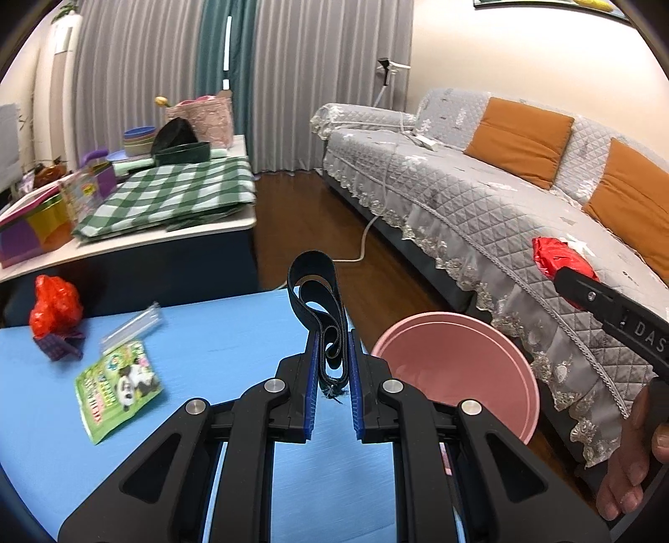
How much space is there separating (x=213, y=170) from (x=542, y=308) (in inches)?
27.56

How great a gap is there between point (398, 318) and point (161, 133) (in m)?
0.874

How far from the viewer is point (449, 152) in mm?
1066

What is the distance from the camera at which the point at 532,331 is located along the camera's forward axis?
44.4cm

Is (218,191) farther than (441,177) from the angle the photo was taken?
No

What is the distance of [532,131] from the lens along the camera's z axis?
745 millimetres

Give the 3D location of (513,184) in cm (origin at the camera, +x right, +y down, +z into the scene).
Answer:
(57.8, -28.4, 65.1)

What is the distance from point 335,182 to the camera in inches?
57.54

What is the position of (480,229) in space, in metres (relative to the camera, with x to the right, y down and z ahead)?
(0.357, -0.106, 0.553)

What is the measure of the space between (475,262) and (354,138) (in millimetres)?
884

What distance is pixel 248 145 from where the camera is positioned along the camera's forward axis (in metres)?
1.766

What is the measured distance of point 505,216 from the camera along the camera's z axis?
48.0cm

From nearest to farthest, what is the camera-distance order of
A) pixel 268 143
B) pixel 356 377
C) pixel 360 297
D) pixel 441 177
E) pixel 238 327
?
1. pixel 356 377
2. pixel 238 327
3. pixel 441 177
4. pixel 360 297
5. pixel 268 143

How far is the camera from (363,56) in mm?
1592

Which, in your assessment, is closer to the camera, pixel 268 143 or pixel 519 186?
pixel 519 186

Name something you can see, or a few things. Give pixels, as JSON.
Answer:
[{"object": "clear wrapper", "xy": [132, 324]}, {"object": "green snack packet", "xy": [117, 389]}, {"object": "looped black strap", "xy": [320, 305]}]

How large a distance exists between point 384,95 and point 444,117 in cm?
69.3

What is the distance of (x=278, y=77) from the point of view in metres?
1.531
